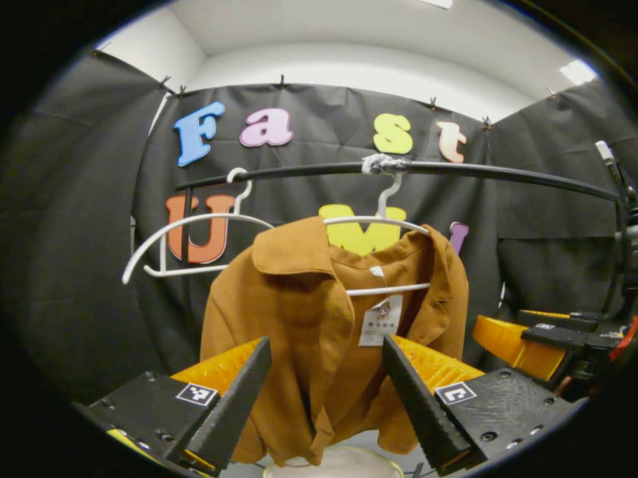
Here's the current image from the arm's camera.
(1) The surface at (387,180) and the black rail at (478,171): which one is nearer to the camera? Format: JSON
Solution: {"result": "black rail at (478,171)"}
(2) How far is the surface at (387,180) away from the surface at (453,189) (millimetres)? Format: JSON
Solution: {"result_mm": 287}
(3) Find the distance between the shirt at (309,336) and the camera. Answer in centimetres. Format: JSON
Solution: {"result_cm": 20.5}
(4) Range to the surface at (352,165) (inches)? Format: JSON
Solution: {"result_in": 10.0}
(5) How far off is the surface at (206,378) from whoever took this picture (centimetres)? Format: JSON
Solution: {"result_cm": 7.6}
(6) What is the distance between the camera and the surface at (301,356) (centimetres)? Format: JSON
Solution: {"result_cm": 20.5}
